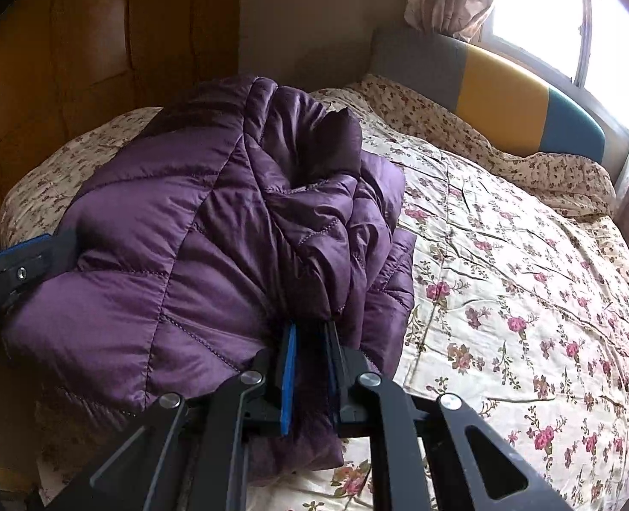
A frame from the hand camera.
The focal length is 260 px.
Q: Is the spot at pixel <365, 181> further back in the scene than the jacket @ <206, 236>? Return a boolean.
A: True
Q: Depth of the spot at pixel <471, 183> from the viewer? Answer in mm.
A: 376 millimeters
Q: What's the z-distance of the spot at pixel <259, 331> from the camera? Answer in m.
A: 0.109 meters
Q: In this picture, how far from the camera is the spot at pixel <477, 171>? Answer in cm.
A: 54.6 centimeters
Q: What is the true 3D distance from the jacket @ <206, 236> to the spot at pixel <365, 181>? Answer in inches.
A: 4.5 inches
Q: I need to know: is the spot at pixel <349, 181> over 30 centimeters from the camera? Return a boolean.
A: False
